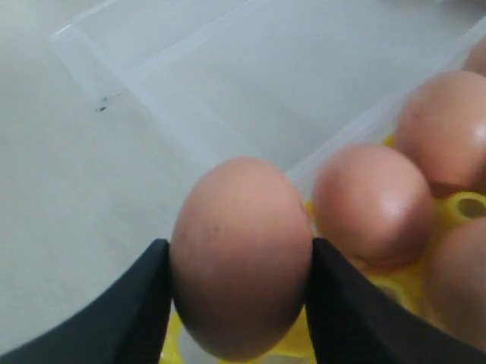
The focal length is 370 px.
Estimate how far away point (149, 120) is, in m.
0.292
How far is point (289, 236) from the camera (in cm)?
9.9
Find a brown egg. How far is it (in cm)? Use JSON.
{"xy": [240, 255], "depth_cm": 9.4}
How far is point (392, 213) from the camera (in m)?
0.122
